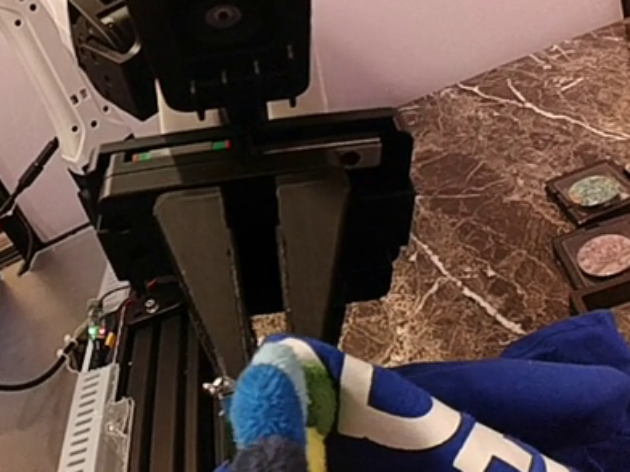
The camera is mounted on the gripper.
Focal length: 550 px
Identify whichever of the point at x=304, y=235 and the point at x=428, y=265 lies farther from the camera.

point at x=428, y=265

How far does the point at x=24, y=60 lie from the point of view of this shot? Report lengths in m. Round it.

0.42

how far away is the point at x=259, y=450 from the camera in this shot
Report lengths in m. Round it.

0.08

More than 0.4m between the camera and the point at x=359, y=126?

No

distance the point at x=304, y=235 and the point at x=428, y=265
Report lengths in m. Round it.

0.31

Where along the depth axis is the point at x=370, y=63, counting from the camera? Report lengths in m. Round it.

0.70

